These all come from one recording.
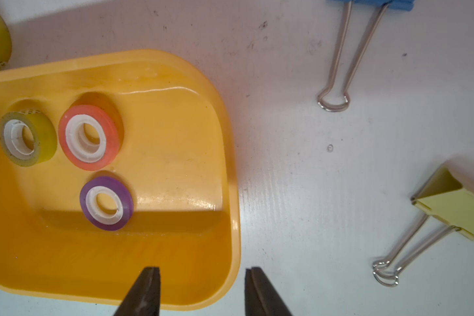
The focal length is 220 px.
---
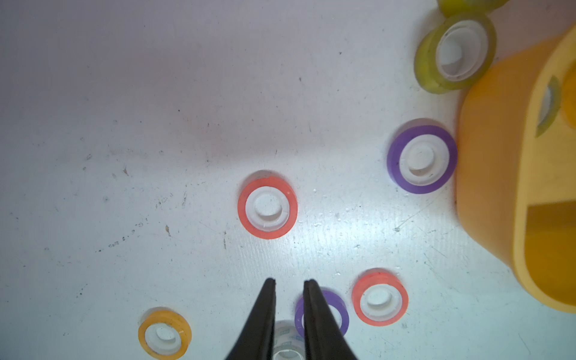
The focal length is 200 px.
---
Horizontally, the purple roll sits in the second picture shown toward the right.
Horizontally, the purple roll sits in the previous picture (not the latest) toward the left.
